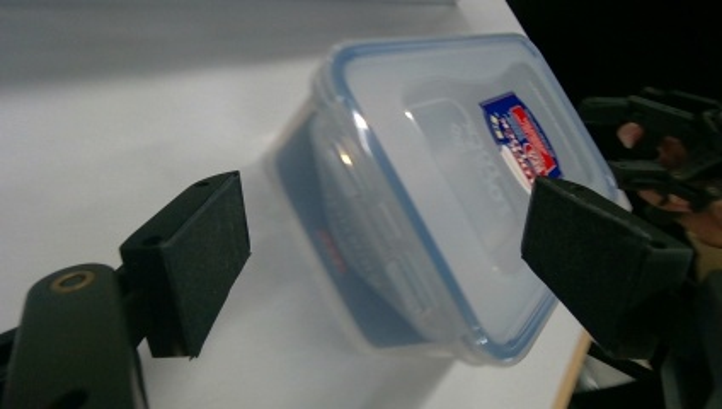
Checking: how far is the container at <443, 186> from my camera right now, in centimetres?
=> 13.2 cm
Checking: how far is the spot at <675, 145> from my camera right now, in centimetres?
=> 31.0 cm
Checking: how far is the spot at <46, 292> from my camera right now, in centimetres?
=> 6.2 cm
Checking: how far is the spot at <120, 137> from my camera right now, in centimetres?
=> 13.5 cm
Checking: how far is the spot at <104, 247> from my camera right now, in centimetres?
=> 12.1 cm
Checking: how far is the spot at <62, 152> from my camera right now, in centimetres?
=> 12.3 cm
